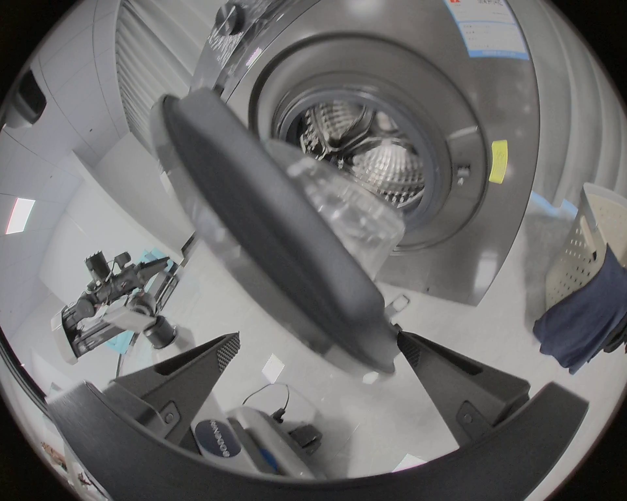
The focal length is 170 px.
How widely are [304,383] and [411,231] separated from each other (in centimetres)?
62.0

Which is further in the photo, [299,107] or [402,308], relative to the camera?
[402,308]

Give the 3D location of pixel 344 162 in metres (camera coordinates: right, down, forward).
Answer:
(0.116, -0.335, 0.603)

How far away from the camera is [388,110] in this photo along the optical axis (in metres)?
0.161

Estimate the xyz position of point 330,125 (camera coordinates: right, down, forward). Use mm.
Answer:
(58, -442, 517)

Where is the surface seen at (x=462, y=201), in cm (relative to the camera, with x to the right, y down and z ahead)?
(22.0, -7.3, 19.6)

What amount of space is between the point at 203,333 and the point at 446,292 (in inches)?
54.44

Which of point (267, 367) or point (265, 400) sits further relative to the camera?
point (267, 367)

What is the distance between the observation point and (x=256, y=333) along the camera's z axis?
809 mm

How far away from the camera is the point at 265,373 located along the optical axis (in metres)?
0.633

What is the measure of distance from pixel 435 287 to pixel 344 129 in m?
0.573

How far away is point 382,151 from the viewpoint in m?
0.488

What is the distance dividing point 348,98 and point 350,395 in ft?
2.345

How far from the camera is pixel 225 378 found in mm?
708

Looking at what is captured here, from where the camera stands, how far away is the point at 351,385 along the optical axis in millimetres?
455

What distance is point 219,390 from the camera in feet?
2.214

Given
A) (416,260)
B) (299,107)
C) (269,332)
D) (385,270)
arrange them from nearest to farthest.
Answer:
1. (299,107)
2. (416,260)
3. (385,270)
4. (269,332)

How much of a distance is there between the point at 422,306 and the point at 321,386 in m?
0.447

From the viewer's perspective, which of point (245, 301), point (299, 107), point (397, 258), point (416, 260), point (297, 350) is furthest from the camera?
point (245, 301)

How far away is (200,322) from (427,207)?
4.829ft

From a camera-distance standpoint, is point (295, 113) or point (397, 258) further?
point (397, 258)

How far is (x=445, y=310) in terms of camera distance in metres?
0.443

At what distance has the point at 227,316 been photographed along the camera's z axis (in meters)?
0.981
